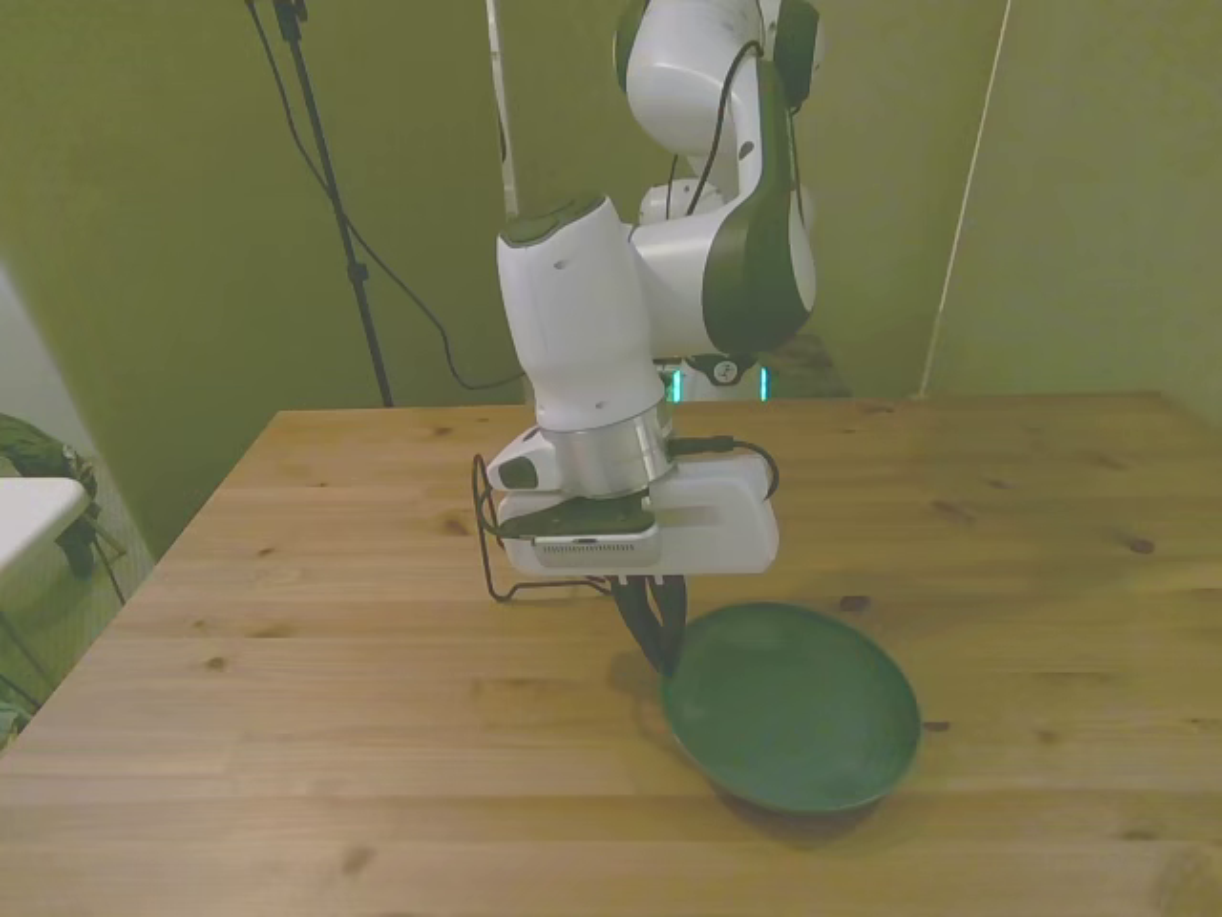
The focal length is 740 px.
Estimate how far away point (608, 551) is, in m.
0.521
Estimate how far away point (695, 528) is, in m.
0.487
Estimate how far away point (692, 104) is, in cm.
57.7
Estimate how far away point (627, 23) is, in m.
0.737
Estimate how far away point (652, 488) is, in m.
0.485
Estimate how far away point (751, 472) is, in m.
0.470
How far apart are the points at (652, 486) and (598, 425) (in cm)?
5.8
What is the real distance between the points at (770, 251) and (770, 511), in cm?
16.6
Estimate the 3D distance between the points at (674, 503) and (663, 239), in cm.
17.3
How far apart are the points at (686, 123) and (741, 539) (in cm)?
34.4
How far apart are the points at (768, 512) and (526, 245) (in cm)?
22.7
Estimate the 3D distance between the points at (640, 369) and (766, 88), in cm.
24.6
